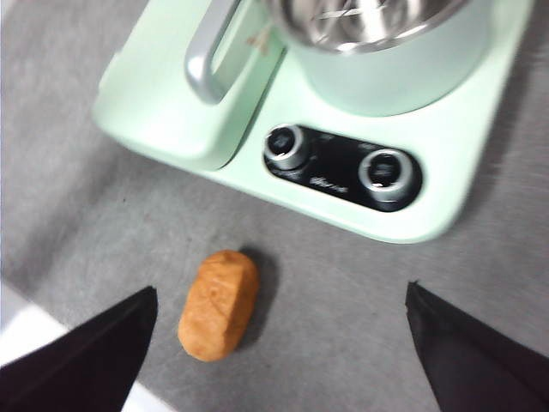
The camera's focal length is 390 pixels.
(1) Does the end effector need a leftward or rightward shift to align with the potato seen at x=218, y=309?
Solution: Left
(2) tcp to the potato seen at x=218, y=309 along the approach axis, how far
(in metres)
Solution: 0.159 m
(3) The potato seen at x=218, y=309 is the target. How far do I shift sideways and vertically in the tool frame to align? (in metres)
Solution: Left by 0.052 m, down by 0.122 m
